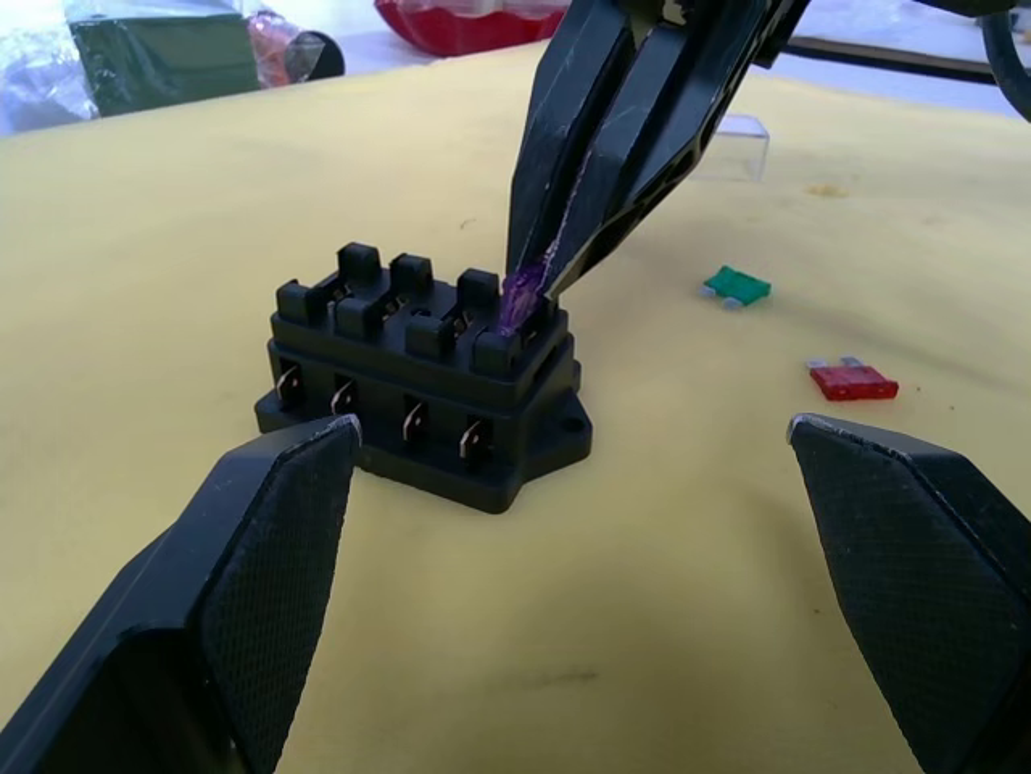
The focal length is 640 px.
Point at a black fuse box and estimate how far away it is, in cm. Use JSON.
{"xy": [471, 411], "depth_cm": 13.2}
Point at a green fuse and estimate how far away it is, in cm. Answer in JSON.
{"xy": [738, 289], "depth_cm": 21.2}
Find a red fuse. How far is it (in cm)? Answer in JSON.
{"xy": [849, 379], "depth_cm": 16.9}
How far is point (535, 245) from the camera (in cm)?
13.2
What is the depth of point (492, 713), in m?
0.098
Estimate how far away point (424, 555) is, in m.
0.124
